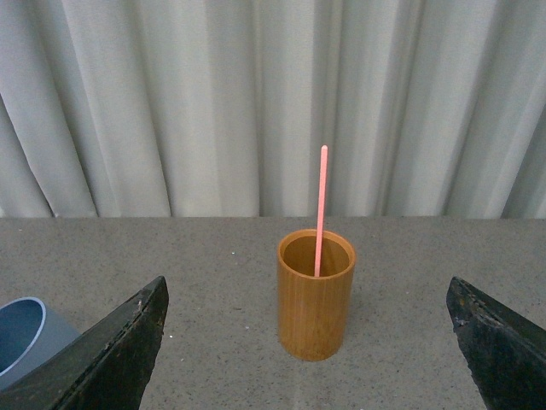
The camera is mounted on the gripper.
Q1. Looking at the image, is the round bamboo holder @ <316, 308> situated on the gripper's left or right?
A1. right

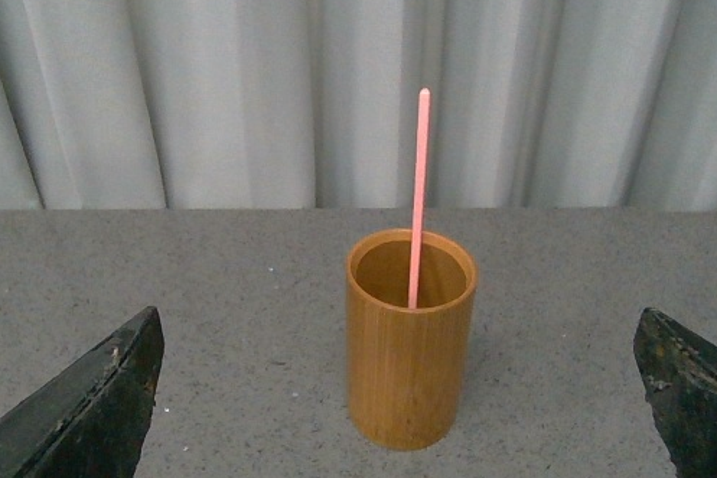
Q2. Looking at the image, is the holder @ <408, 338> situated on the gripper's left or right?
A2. right

